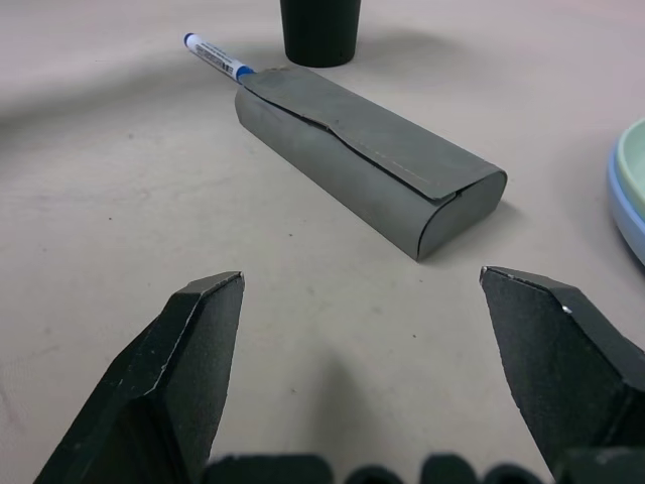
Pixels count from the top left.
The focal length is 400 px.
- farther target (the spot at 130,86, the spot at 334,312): The spot at 130,86.
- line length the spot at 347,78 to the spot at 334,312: 201 millimetres.
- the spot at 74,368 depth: 119 millimetres.
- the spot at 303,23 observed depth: 273 millimetres.
